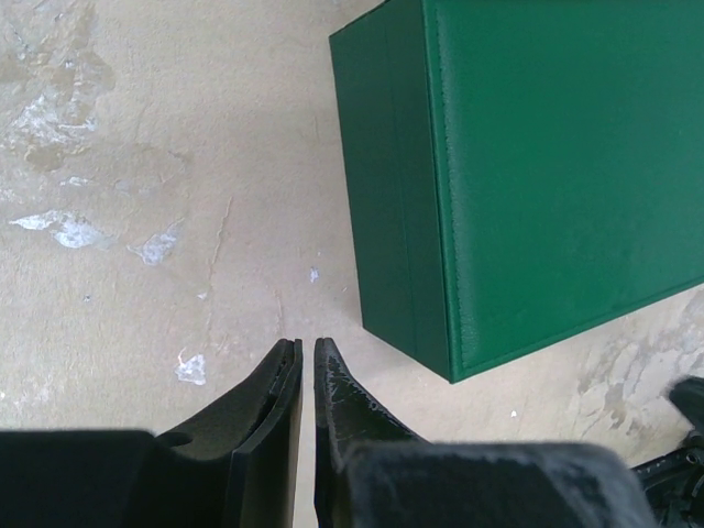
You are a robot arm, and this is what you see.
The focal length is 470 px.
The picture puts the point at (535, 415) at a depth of 15.2 in.
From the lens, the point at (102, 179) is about 8.5 in away.
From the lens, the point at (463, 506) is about 1.2 in away.
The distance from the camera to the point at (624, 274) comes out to 10.2 in.
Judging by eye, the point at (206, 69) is 9.0 in from the camera.
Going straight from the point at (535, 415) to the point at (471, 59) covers 11.7 in.
